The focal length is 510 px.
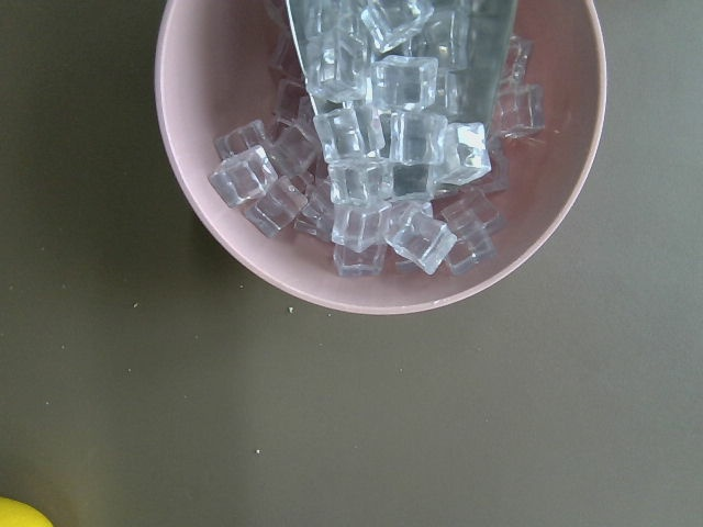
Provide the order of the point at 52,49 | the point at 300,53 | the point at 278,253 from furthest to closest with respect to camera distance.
the point at 52,49, the point at 278,253, the point at 300,53

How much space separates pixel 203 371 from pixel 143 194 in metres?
0.120

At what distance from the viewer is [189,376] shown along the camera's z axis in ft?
1.092

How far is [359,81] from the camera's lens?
229 mm

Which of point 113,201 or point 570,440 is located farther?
point 570,440

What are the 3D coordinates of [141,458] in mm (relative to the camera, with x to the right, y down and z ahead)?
(-141, 131, 338)

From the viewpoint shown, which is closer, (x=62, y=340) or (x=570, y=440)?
(x=62, y=340)

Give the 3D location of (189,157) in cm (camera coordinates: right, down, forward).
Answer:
(-7.6, -4.8, 23.5)

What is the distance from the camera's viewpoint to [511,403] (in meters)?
0.349

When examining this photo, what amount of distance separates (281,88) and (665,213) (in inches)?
10.34

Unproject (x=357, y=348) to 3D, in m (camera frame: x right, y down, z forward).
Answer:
(0.003, 0.058, 0.337)

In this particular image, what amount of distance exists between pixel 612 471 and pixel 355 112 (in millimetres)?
311

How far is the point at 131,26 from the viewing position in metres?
0.304

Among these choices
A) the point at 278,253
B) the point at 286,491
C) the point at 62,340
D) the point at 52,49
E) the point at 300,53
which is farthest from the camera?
the point at 286,491

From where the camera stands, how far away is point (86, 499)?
1.112 feet

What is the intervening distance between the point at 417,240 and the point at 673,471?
11.18 inches

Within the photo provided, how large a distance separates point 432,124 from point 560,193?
72 millimetres

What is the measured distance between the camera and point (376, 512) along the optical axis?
0.352 meters

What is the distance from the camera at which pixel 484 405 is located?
34.8 centimetres

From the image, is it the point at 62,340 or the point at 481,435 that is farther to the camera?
the point at 481,435

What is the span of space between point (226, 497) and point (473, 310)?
0.210 metres

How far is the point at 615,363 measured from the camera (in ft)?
1.148

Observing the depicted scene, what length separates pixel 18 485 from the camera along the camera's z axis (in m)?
0.335
